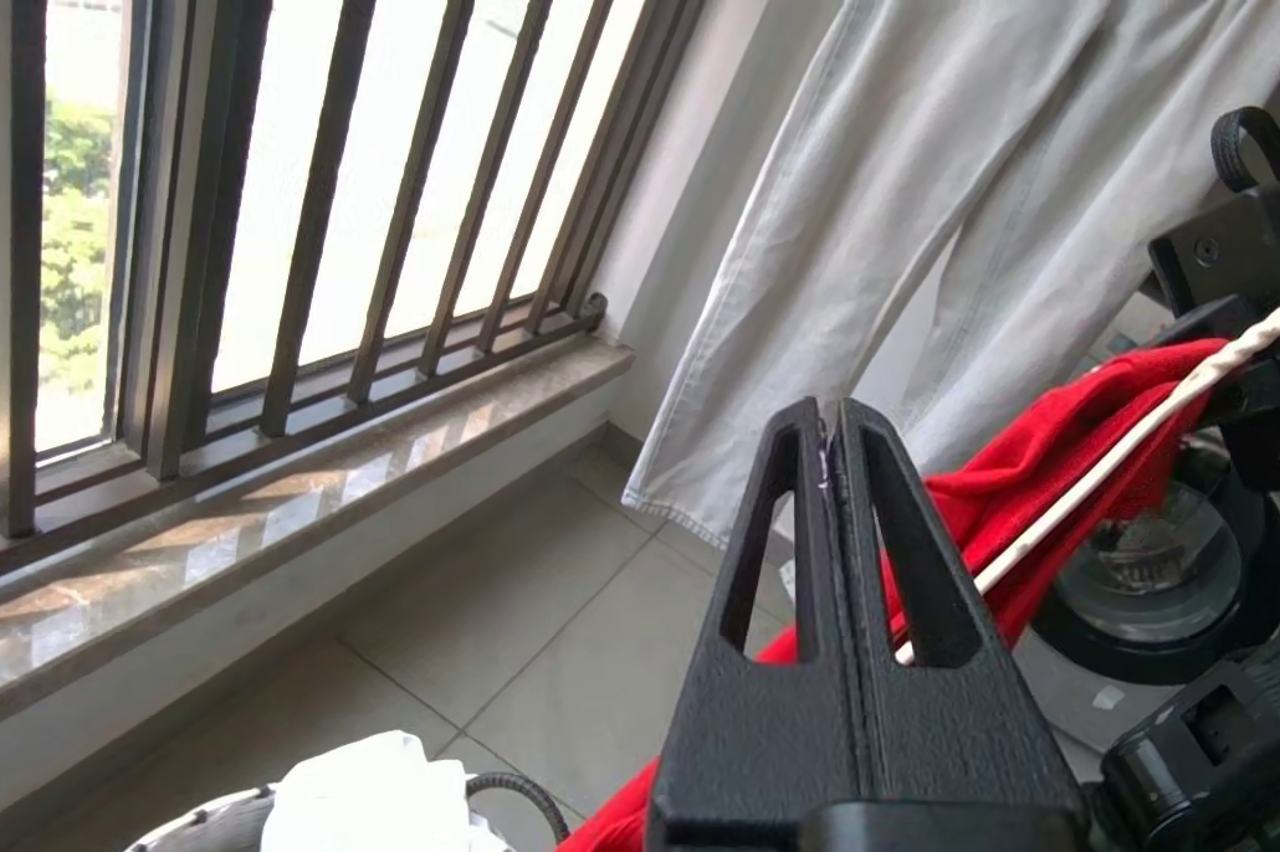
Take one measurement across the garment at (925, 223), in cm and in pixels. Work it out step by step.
Real size ≈ 37.2 cm
Opposite edges: (782, 128), (1095, 335)
Size in pixels = √((1095 - 782)² + (335 - 128)²) = 375 px
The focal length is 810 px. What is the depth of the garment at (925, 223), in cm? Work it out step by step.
Distance from the camera = focal length × real size / size in pixels = 810 × 37.2 / 375 = 80.4 cm
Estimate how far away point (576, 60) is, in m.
1.067
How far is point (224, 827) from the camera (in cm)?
58.7
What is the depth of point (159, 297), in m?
0.729
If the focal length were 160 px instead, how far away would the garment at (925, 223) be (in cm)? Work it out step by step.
Distance from the camera = focal length × real size / size in pixels = 160 × 37.2 / 375 = 15.9 cm
